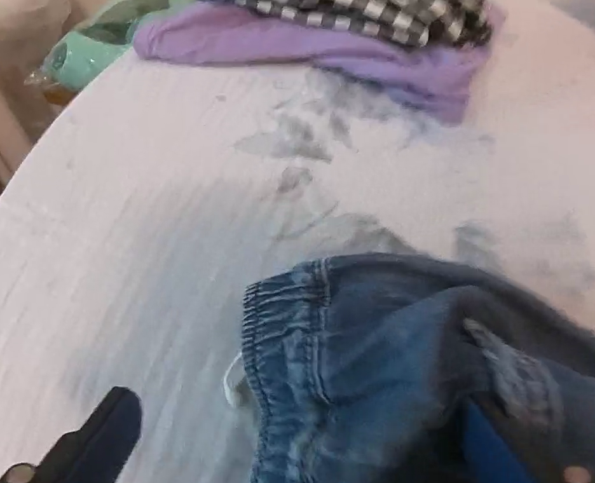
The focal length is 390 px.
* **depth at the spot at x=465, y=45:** 0.250 m.
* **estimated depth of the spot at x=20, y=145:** 0.977 m.
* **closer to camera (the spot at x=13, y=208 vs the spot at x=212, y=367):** The spot at x=212, y=367.
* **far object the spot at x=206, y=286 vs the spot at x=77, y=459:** The spot at x=206, y=286.
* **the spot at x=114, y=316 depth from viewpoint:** 0.170 m.
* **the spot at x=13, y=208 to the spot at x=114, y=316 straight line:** 0.115 m.
